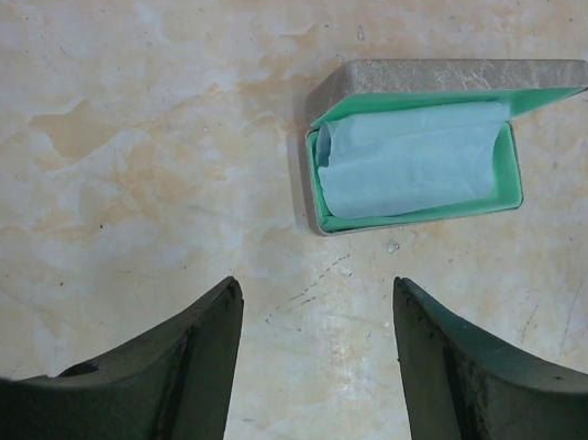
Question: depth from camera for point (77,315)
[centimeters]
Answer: About 23.0 cm.

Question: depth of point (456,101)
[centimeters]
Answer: Point (456,101) sits about 25.8 cm away.

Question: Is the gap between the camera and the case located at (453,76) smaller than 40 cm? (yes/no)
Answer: yes

